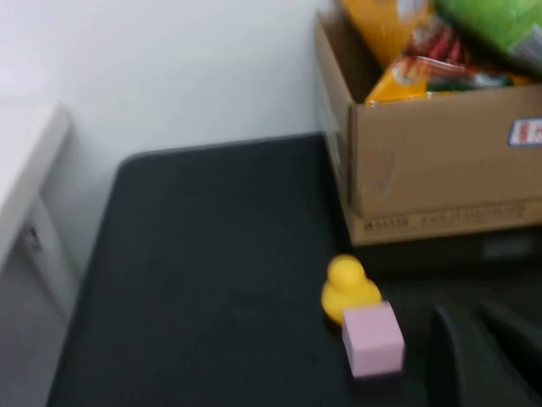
width (the pink cube) ... 4.2 centimetres
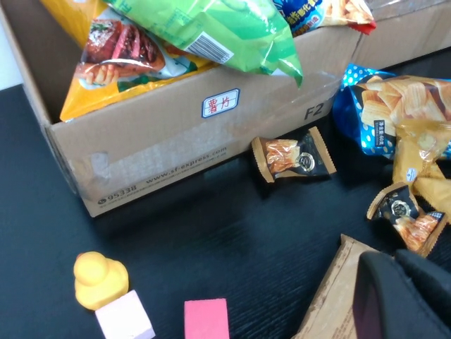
width (the yellow duck) ... 4.6 centimetres
